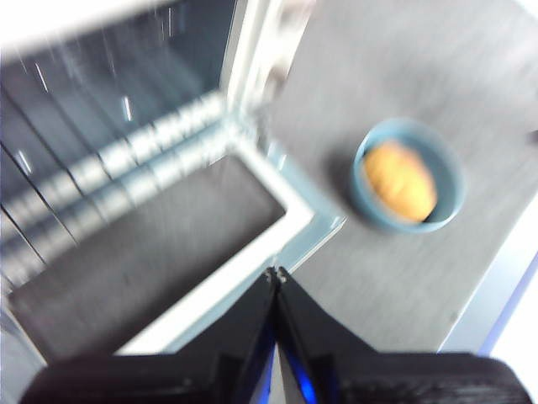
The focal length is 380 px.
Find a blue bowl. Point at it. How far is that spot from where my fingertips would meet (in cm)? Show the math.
Where the fingertips would meet: pixel (278, 294), depth ≈ 12.3 cm
Blue bowl: pixel (408, 132), depth ≈ 43.8 cm
Ahead = object depth - fingertip depth = 43.8 - 12.3 = 31.5 cm
Right of the fingertips ≈ 15.1 cm
Down from the fingertips ≈ -11.0 cm
Distance = √(ahead² + right² + down²) = √(31.5² + 15.1² + (-11.0)²) = 36.6 cm
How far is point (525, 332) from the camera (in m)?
0.43
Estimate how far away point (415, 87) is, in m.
0.55
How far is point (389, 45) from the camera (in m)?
0.57
